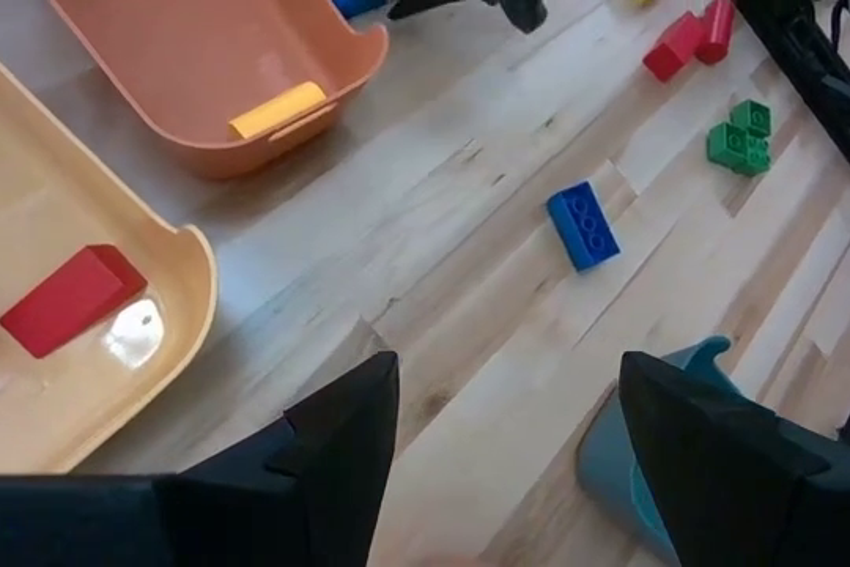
sideways move needed to align with the yellow bin at x=36, y=205? I need it in inches.
Maybe 10 inches to the left.
